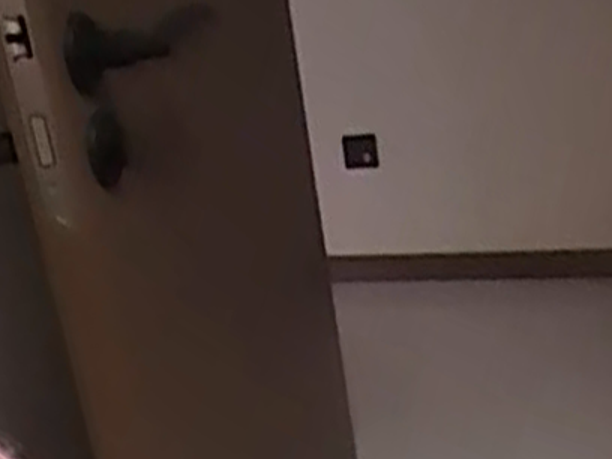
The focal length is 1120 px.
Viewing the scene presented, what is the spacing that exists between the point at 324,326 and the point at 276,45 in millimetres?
410

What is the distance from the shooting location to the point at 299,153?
1.52m

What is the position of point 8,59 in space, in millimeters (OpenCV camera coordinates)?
(-183, -104, 695)

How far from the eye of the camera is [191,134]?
60.32 inches

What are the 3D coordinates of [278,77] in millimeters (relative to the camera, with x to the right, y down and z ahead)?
(-36, -198, 1476)

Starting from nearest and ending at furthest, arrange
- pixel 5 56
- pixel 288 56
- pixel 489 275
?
pixel 5 56 → pixel 288 56 → pixel 489 275

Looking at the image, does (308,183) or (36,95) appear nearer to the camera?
(36,95)

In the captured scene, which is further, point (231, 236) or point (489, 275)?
point (489, 275)

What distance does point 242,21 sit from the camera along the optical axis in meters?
1.47

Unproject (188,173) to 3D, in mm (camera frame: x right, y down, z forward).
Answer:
(-162, -77, 1549)

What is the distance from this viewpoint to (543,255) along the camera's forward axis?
2495 mm

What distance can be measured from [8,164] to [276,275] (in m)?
0.87

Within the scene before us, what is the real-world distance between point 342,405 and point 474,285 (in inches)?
38.12

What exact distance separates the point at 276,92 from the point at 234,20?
0.11m

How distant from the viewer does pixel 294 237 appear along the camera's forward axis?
157.7cm

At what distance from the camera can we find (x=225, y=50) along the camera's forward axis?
149.6 centimetres

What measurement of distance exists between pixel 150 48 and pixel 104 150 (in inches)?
3.22

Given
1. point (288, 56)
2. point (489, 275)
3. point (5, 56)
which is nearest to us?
point (5, 56)

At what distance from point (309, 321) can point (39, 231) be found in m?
0.87

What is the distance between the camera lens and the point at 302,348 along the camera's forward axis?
1.60 m

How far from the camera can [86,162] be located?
721mm

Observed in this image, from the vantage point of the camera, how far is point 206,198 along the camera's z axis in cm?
157.9
